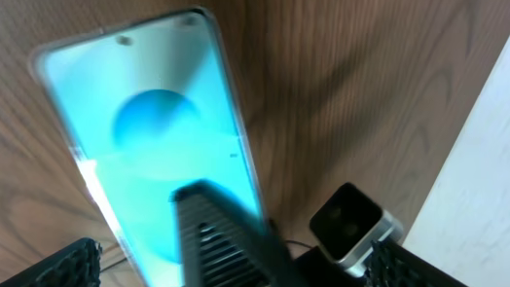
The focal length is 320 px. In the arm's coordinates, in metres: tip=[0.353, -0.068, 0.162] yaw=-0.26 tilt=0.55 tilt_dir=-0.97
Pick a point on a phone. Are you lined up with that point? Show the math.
Phone: pixel (135, 78)
Spot straight below the gripper: (174, 137)
Gap right in the image ≈ -0.008 m
Gap up in the image ≈ 0.023 m
Image right, in the arm's axes = (cos(yaw), sin(yaw)) = (cos(-0.26), sin(-0.26)) = (0.966, -0.257)
Image up, in the arm's axes = (-sin(yaw), cos(yaw)) = (0.257, 0.966)
Move = gap right × image right + gap up × image up = -0.008 × (0.966, -0.257) + 0.023 × (0.257, 0.966) = (-0.002, 0.024) m
Target = tip + move = (0.353, -0.068) + (-0.002, 0.024) = (0.351, -0.044) m
Length of the move = √((-0.002)² + 0.024²) = 0.024 m
Lined up (within 0.02 m)? 0.024 ≥ 0.02, so no
